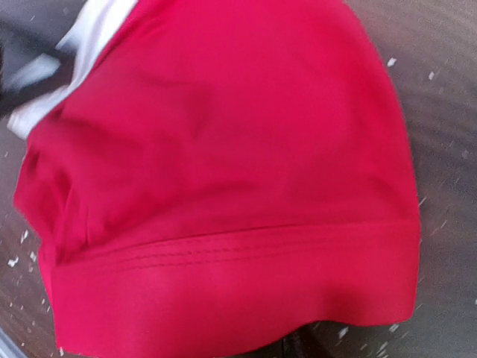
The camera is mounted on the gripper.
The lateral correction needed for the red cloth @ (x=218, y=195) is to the left.
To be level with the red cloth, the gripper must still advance 21 millimetres.
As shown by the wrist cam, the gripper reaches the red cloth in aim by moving up.
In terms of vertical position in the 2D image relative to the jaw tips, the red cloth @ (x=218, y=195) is further up.
